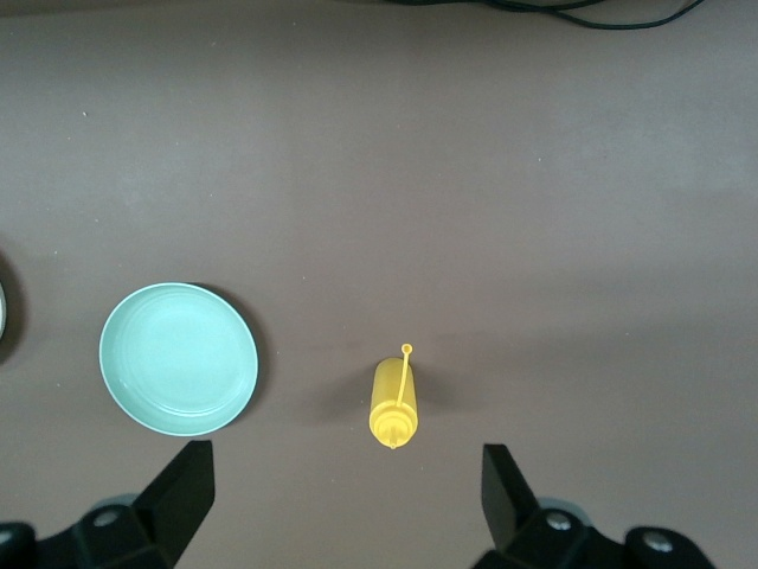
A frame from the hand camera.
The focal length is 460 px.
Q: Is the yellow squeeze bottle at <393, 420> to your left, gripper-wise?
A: no
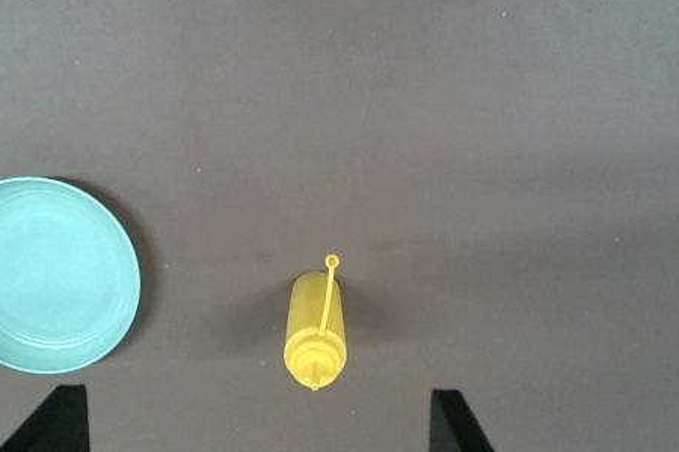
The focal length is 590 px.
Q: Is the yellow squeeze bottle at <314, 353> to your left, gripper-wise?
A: no
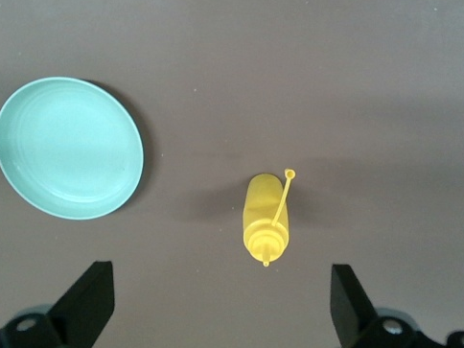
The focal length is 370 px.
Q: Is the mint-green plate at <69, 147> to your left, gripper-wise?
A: yes
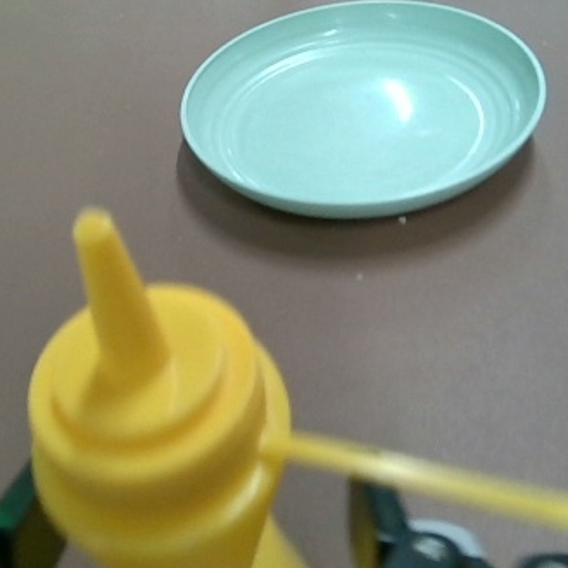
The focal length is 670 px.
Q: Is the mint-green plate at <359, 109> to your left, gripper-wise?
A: no
